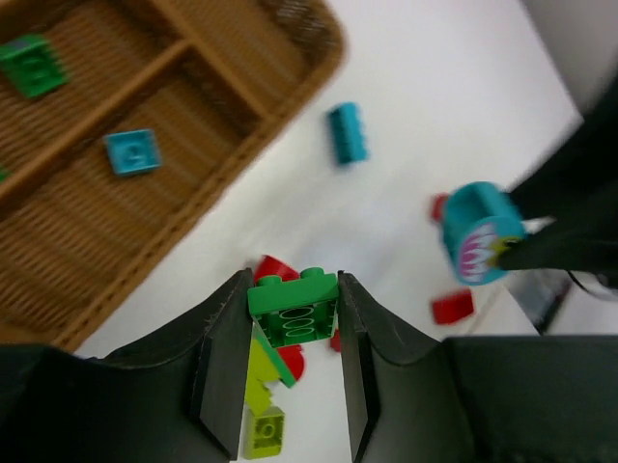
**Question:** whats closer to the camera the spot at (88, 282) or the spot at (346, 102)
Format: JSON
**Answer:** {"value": "spot at (88, 282)"}

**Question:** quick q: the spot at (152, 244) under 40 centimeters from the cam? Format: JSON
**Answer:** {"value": true}

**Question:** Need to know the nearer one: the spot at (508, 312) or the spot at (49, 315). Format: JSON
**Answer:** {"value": "spot at (49, 315)"}

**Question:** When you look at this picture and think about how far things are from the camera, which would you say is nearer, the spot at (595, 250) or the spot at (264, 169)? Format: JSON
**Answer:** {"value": "spot at (595, 250)"}

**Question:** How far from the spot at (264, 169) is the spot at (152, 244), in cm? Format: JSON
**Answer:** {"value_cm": 14.5}

